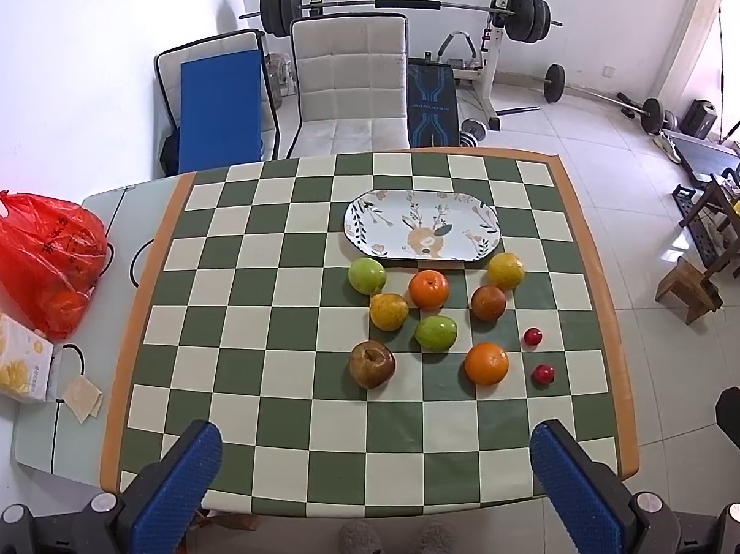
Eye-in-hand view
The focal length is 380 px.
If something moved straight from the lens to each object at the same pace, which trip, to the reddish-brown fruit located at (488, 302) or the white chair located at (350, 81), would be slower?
The white chair.
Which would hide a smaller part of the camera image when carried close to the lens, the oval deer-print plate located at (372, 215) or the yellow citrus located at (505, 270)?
The yellow citrus.
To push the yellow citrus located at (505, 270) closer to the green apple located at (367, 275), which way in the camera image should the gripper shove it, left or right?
Left.
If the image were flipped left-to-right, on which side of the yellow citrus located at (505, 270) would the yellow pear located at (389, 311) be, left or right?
Right.
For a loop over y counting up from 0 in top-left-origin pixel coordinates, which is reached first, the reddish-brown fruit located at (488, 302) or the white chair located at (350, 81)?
The white chair.
